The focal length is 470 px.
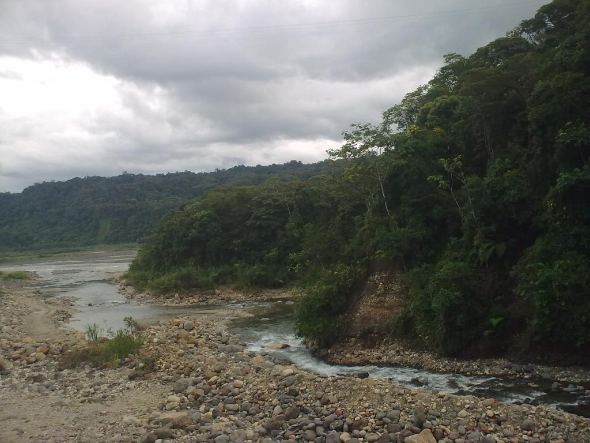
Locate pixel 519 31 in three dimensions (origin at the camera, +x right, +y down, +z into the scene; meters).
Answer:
(13.94, -11.76, 29.03)

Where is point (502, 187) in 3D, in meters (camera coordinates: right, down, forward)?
(7.43, -1.21, 16.77)

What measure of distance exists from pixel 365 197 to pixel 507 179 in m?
11.6

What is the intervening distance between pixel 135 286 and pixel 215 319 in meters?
22.4

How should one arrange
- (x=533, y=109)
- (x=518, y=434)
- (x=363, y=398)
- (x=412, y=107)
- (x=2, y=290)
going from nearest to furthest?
(x=518, y=434) < (x=363, y=398) < (x=533, y=109) < (x=412, y=107) < (x=2, y=290)

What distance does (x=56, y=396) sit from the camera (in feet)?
45.5

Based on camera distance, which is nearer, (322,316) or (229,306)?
(322,316)

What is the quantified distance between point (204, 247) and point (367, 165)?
2582 cm

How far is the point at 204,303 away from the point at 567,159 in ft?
94.8

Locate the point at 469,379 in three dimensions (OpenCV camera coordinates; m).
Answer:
(5.15, 4.65, 13.81)

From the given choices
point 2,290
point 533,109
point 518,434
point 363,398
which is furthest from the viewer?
point 2,290

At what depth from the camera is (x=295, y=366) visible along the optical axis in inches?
655

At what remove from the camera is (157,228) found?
54875mm

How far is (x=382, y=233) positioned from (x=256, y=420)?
11.0 m

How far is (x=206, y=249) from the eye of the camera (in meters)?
45.5

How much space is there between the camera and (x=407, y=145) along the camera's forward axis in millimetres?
22125

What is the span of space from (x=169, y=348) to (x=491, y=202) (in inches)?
521

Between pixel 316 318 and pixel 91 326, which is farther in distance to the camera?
pixel 91 326

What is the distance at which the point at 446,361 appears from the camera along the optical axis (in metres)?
15.2

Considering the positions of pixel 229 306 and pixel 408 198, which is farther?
pixel 229 306

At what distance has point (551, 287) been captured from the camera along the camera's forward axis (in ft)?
44.2

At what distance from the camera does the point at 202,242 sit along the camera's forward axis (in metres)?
45.6

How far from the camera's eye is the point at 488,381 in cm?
1343
